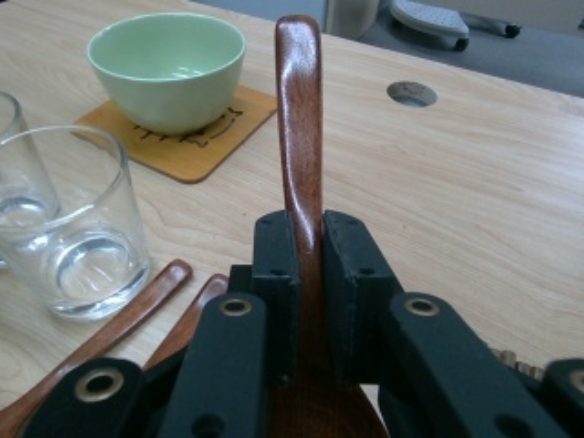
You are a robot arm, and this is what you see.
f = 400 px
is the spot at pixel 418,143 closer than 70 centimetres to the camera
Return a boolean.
true
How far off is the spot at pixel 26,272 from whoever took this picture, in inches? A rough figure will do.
About 7 inches from the camera.
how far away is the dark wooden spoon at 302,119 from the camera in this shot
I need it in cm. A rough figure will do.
It's 11 centimetres away.
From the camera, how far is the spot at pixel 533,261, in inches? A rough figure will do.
10 inches from the camera.
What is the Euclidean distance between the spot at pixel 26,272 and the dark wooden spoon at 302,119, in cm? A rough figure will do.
Approximately 15 centimetres.
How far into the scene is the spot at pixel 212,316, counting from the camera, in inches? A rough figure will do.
Roughly 3 inches.
